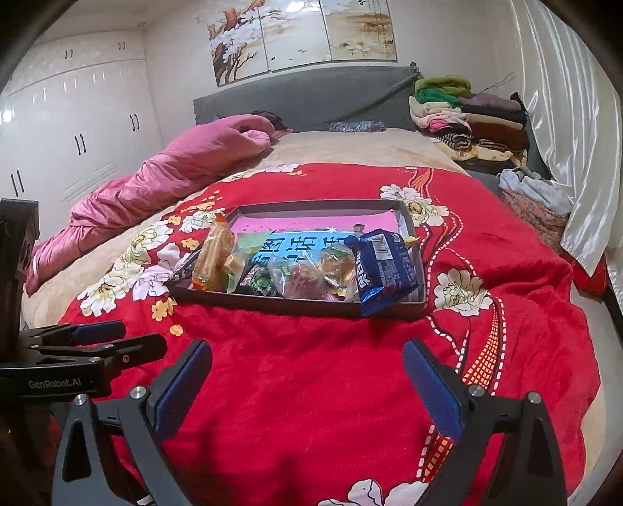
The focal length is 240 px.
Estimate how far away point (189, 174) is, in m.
0.735
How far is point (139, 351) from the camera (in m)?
0.117
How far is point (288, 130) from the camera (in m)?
1.813
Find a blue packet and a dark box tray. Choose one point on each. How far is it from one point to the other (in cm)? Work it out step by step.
Blue packet: at (384, 266), depth ≈ 19.2 cm
Dark box tray: at (412, 308), depth ≈ 19.8 cm
Offset across the image ≈ 4.8 cm
Depth offset = 19.8 − 19.2 = 0.6 cm
Straight-line distance = √(offset across the image² + depth offset²) = √(4.8² + 0.6²) = 4.8 cm
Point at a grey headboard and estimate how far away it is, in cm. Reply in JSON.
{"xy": [310, 99], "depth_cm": 167.8}
